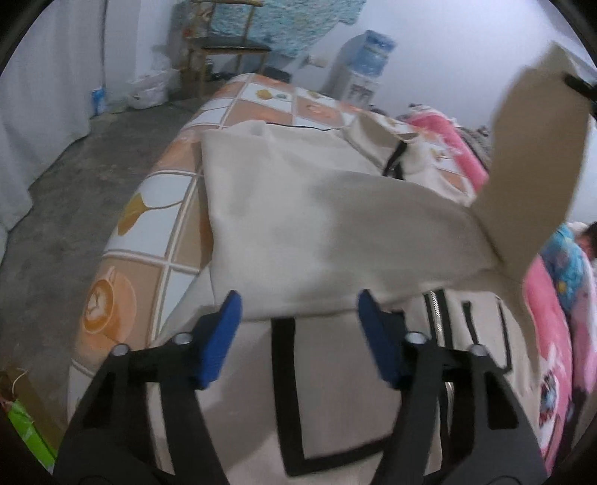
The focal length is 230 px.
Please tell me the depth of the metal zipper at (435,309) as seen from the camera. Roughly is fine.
201 mm.

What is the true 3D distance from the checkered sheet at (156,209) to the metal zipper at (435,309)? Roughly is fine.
286 mm.

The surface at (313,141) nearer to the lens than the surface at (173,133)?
Yes.

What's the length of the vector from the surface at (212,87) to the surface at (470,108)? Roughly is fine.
2468 mm.

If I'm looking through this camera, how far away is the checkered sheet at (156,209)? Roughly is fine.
172 mm.

